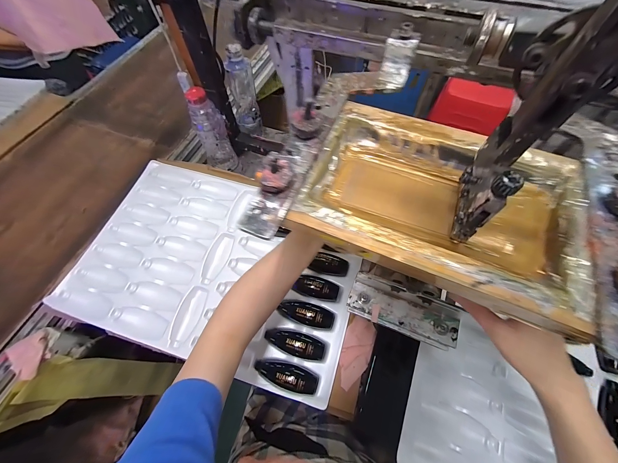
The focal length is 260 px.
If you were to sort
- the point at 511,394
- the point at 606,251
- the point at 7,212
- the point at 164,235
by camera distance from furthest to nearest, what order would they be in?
the point at 7,212 > the point at 164,235 > the point at 511,394 > the point at 606,251

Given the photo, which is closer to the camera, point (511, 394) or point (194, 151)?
point (511, 394)

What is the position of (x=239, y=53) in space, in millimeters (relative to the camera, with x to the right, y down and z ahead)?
(-137, -352, 514)

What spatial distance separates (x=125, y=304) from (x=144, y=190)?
10.28 inches

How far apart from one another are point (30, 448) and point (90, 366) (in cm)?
19.0

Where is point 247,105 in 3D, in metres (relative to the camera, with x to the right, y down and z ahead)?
(-0.144, -0.298, 0.614)

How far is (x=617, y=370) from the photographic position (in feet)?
1.31

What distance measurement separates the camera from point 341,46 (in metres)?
0.31

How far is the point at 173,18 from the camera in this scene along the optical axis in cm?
43.1

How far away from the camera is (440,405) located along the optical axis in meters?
0.40

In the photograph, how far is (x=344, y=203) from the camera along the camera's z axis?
0.827 feet

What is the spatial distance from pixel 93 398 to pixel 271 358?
58.6cm

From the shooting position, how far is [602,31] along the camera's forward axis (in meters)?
0.12

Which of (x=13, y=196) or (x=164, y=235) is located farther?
(x=13, y=196)

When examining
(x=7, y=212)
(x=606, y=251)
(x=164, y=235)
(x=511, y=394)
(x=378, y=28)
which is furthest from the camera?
(x=7, y=212)

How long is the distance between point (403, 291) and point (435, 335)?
0.07 metres

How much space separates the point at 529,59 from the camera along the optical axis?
14.7 cm

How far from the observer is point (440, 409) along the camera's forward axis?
39.6 cm

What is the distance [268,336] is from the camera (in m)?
0.45

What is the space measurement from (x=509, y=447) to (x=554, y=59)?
0.48m

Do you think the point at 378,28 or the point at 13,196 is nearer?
the point at 378,28

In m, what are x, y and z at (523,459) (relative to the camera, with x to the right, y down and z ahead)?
(0.298, 0.316, 0.361)

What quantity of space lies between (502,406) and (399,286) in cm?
27.9
